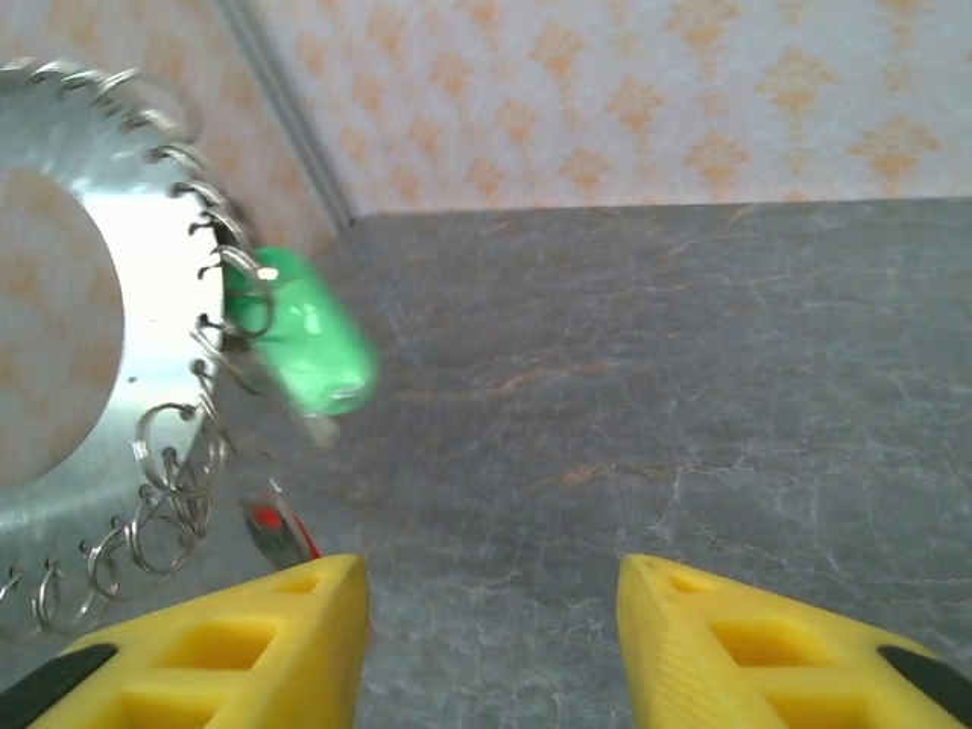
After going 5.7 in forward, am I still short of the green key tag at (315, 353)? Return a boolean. False
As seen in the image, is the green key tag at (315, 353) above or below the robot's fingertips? Above
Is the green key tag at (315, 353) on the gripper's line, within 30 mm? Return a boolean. False
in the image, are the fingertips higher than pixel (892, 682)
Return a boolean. True
